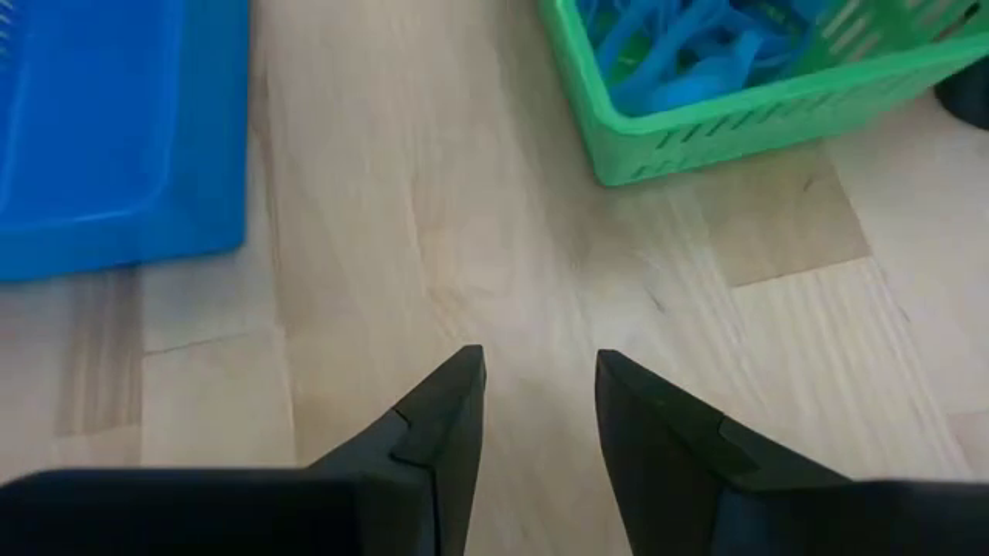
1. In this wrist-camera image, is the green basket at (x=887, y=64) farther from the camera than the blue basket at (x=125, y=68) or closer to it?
closer
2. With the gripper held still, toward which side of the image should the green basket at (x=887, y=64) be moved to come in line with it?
left
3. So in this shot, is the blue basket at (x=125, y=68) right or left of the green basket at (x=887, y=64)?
left
